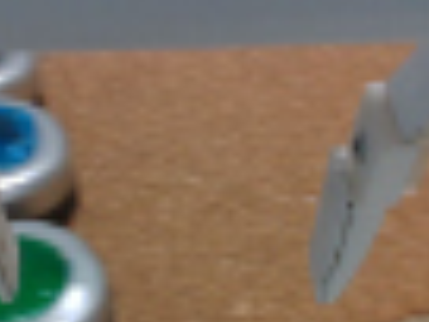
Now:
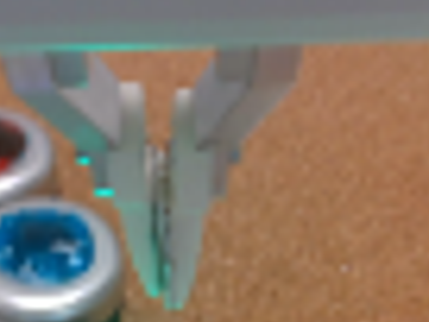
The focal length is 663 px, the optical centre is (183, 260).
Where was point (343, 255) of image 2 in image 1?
[312, 188]
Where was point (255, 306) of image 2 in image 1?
[206, 222]
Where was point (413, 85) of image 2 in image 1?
out of view
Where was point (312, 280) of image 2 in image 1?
[271, 206]
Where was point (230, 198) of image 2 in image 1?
[212, 124]
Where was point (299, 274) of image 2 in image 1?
[260, 199]
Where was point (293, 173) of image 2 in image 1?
[285, 107]
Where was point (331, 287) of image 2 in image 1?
[289, 214]
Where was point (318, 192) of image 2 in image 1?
[306, 127]
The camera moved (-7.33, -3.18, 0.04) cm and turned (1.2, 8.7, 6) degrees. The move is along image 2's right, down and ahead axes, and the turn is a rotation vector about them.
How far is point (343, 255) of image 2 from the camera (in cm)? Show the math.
In image 1: (312, 188)
Lens distortion: small
Corrected for the turn = (312, 188) rotated by (-1.2, -8.7, -6) degrees = (202, 195)
Shift in x = 202 − 343 = -141 px
Pixels from centre = 202 − 183 = 19 px
Depth = (focal length × move right − pixels from centre × move ahead) ÷ shift = (663 × (-7.33) − 19 × 0.04) ÷ (-141) = (-4859.79 − 0.76) ÷ (-141) = -4860.55 ÷ (-141) = 34.5 cm
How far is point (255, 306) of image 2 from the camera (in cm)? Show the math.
In image 1: (206, 222)
Lens distortion: small
Corrected for the turn = (206, 222) rotated by (-1.2, -8.7, -6) degrees = (102, 239)
Shift in x = 102 − 255 = -153 px
Pixels from centre = 102 − 183 = -81 px
Depth = (focal length × move right − pixels from centre × move ahead) ÷ shift = (663 × (-7.33) − (-81) × 0.04) ÷ (-153) = (-4859.79 − (-3.24)) ÷ (-153) = -4856.55 ÷ (-153) = 31.7 cm
